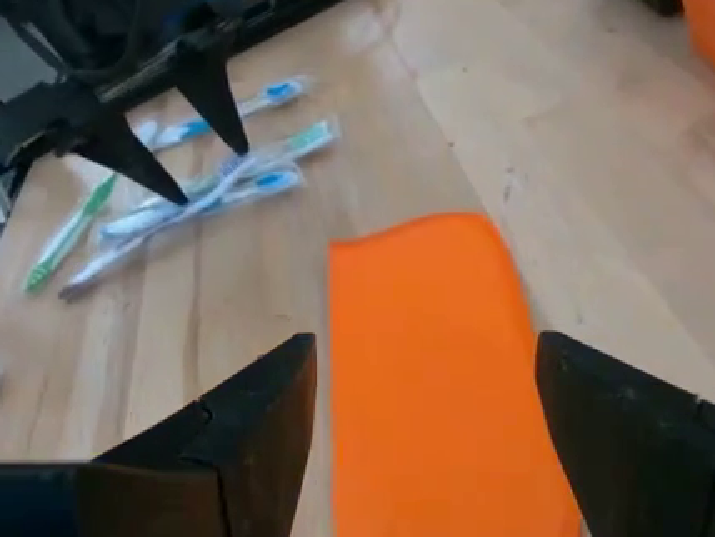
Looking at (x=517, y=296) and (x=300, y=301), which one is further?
(x=300, y=301)

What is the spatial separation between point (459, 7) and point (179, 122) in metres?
0.285

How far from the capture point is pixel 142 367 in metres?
0.332

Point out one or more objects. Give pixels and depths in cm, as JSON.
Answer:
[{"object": "flat orange sheet", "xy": [439, 359], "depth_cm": 25.1}]

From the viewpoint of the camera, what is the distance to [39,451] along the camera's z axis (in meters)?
0.323

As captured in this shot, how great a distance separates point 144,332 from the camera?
13.90 inches

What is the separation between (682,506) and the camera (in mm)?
63

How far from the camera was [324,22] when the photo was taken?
1.789ft

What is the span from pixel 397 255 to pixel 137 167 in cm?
16.6

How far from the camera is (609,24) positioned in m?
0.360

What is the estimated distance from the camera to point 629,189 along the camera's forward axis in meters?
0.270

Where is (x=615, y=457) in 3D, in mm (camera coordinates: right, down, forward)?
(37, 27, 77)

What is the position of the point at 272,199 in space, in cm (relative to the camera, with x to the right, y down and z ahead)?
(-6.1, -5.0, 38.8)

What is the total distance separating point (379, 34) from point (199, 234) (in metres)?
0.246

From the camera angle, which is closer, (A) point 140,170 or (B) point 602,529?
(B) point 602,529

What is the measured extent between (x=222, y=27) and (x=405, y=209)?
167 mm

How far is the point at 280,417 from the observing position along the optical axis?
79mm

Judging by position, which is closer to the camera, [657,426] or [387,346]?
[657,426]
